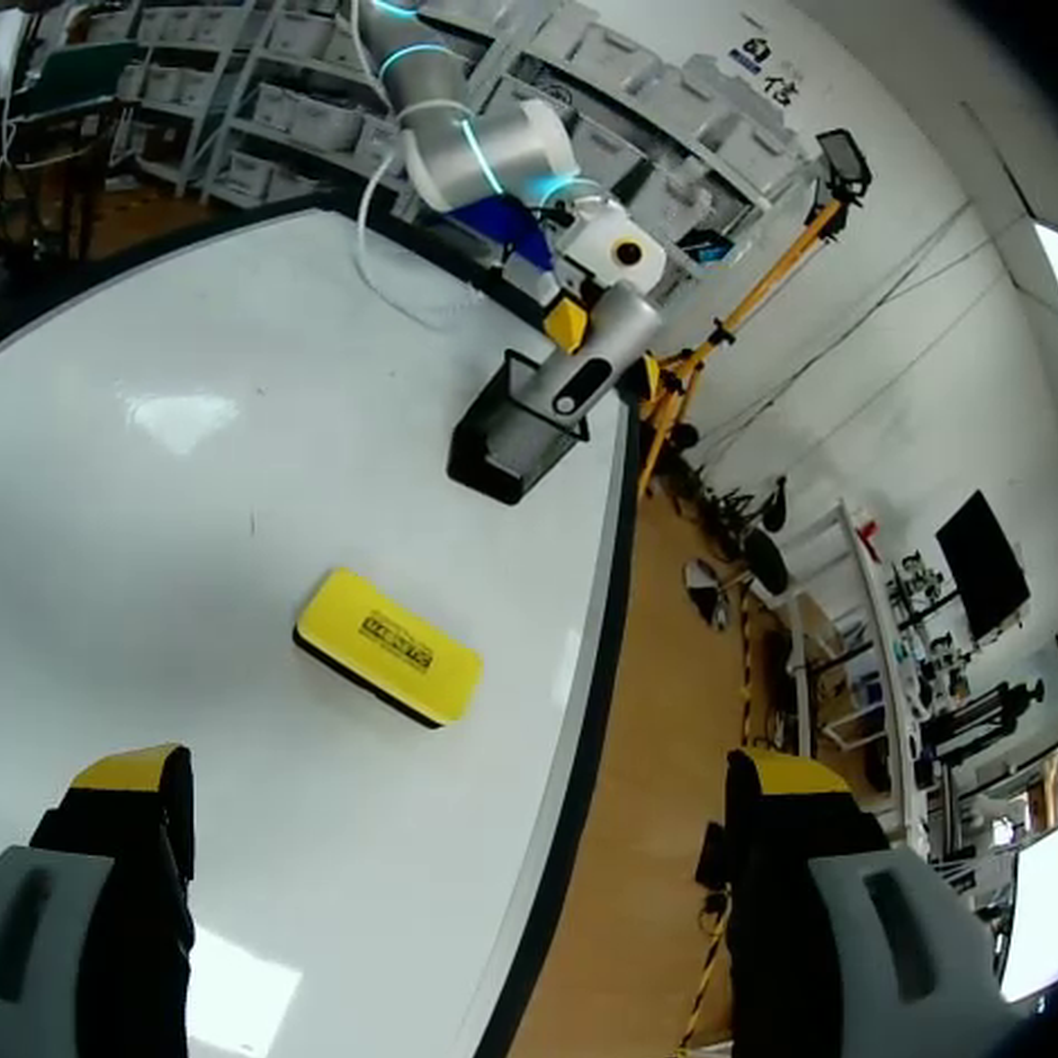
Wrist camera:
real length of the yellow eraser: 10.8 centimeters
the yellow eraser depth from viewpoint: 26.4 centimeters
